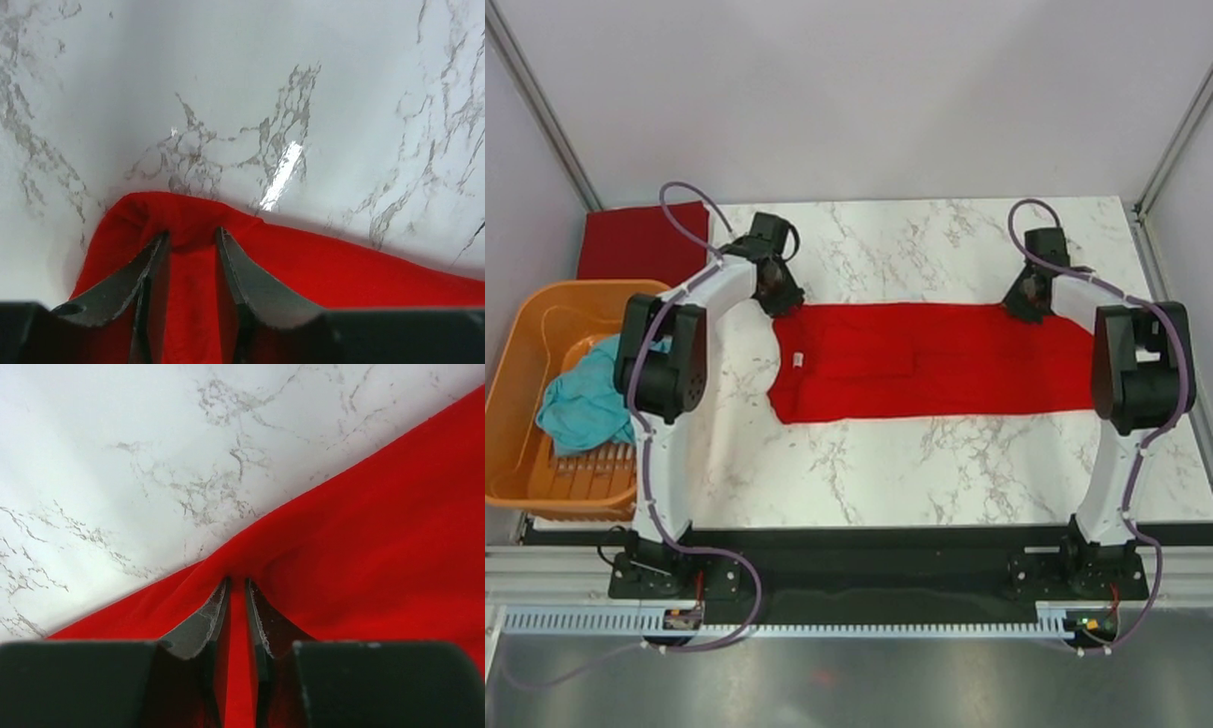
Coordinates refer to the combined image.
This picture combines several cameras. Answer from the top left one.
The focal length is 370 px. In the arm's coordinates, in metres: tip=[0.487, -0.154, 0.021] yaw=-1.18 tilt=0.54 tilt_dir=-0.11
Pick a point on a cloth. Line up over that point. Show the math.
Cloth: pixel (339, 268)
Spot straight below the gripper: (186, 234)
Error right in the picture ≈ 0.077 m
Error up in the picture ≈ -0.031 m
Picture right, in the arm's axes = (cos(yaw), sin(yaw)) = (cos(-1.18), sin(-1.18)) = (0.381, -0.925)
Picture up, in the arm's axes = (-sin(yaw), cos(yaw)) = (0.925, 0.381)
Move = error right × picture right + error up × picture up = 0.077 × (0.381, -0.925) + (-0.031) × (0.925, 0.381) = (0.001, -0.083) m
Target = tip + move = (0.487, -0.154) + (0.001, -0.083) = (0.488, -0.237) m
Distance to move = √(0.001² + (-0.083)²) = 0.083 m
Lined up before moving (within 0.02 m)? 0.083 ≥ 0.02, so no
